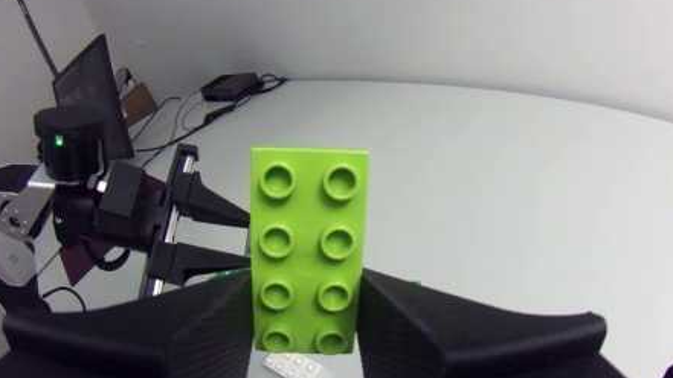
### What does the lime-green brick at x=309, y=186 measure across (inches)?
roughly 1.2 in

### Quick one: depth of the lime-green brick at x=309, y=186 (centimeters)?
roughly 9.5 cm

